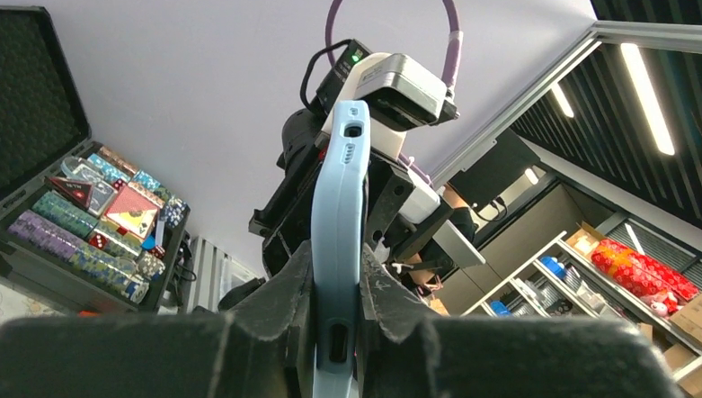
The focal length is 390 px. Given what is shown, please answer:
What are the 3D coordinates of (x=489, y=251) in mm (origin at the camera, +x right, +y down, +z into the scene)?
(1617, 615, 4546)

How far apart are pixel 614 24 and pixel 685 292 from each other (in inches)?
129.68

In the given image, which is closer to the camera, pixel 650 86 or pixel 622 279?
pixel 650 86

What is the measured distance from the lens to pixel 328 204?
0.095 meters

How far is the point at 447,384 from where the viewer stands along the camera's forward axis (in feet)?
0.102

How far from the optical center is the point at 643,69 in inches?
106.65

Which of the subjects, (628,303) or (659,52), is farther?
(628,303)

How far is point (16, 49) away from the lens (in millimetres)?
522

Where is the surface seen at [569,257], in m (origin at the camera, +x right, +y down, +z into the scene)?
(2.275, 0.604, 4.046)

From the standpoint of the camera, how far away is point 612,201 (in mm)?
4167

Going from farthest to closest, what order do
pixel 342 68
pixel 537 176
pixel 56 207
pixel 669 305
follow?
1. pixel 537 176
2. pixel 669 305
3. pixel 56 207
4. pixel 342 68

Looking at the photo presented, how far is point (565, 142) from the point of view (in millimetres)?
4548

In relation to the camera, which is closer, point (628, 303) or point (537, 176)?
point (628, 303)

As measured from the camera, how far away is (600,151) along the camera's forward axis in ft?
13.477

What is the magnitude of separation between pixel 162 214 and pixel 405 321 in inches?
26.29

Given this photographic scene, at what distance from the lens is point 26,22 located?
0.550 m

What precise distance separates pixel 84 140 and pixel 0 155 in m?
0.198

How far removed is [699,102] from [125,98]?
332.4 centimetres

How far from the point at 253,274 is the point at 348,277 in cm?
85.6

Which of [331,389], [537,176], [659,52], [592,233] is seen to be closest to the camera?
[331,389]

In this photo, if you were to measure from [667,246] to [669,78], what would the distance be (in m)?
1.899

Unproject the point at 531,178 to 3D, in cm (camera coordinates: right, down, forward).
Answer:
(216.2, -24.3, 465.5)

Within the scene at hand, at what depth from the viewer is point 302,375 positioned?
2.90 inches
